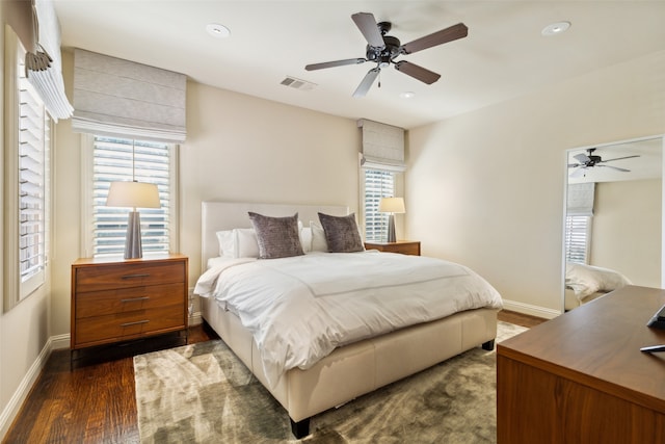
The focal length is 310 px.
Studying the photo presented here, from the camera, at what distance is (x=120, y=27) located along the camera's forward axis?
2.47 m

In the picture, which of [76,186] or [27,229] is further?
[76,186]

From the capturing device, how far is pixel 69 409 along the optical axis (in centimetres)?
190

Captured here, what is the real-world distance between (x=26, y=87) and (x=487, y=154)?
15.3 ft

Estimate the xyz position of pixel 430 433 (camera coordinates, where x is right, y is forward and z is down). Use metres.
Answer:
(0.53, 1.67, 1.14)

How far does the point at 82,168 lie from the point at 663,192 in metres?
5.41

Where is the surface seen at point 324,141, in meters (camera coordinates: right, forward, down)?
(-0.11, 4.52, -1.17)

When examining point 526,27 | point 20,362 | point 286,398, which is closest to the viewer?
point 286,398

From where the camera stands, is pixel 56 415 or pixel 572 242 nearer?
pixel 56 415

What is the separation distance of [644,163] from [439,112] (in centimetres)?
235

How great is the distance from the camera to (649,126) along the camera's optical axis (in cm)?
295

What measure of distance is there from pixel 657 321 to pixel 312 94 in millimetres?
3604

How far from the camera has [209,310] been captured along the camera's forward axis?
308 centimetres

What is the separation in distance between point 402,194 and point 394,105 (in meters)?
1.68

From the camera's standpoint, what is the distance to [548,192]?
3.64 metres

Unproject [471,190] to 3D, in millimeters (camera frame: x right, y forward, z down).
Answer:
(1986, 4422, -446)

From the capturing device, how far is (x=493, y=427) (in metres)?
1.70

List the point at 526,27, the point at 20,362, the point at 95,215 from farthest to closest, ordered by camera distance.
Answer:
the point at 95,215
the point at 526,27
the point at 20,362

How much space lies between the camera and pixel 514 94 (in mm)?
3805

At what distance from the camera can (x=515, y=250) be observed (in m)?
3.94

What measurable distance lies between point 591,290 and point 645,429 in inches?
128

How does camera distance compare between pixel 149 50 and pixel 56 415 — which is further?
pixel 149 50

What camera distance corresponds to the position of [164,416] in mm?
1817
